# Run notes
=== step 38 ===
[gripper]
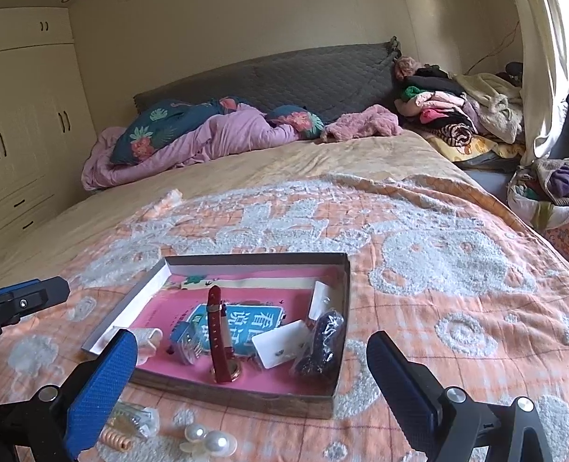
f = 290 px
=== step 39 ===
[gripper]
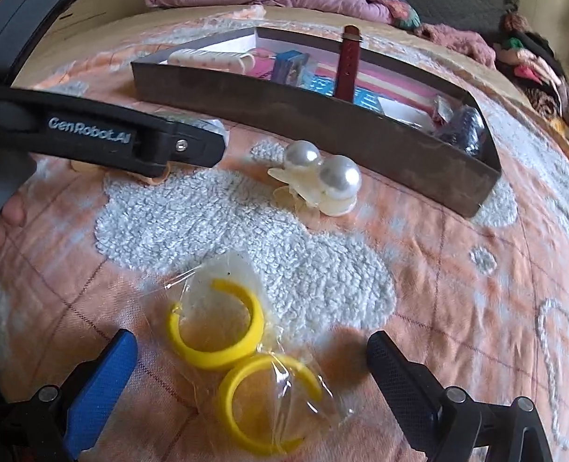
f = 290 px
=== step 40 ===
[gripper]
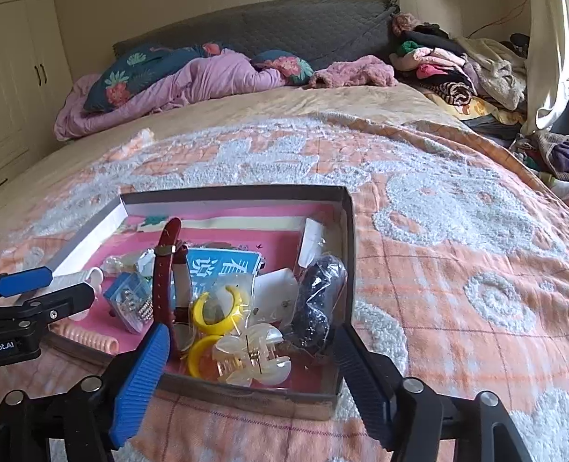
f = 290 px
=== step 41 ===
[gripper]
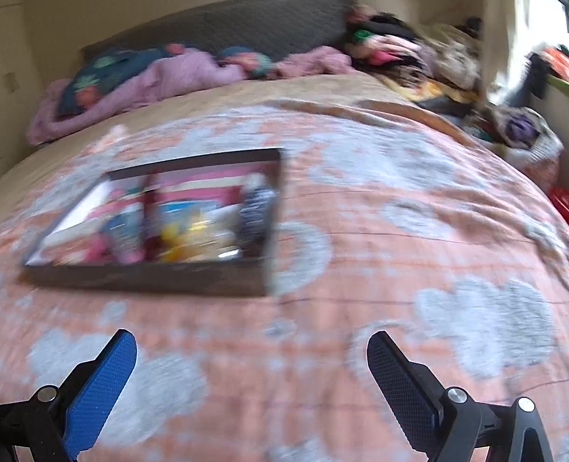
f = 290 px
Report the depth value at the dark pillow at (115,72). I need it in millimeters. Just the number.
1194

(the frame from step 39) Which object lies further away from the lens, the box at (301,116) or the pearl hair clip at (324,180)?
box

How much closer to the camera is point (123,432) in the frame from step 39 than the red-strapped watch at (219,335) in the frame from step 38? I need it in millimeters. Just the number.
180

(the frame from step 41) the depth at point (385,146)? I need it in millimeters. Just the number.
464

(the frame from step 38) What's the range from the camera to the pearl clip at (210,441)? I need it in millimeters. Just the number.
181

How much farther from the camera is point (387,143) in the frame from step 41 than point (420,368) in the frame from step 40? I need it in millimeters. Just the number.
317

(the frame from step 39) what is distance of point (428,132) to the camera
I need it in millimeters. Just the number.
212

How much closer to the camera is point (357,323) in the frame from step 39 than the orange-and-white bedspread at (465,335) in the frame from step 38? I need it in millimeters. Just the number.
140

